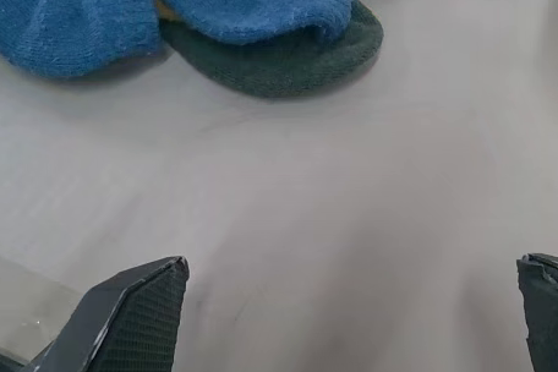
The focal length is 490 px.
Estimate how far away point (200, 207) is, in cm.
14.3
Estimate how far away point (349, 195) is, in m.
0.145
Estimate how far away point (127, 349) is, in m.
0.070
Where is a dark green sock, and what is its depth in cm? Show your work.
Location: (289, 59)
Opposite edges: (176, 52), (379, 48)
Apparent size = √((379 − 176)² + (52 − 48)²) = 203 px
Actual size ≈ 7.2 cm
Distance = focal length × actual size / apparent size = 490 × 7.2 / 203 = 17.4 cm
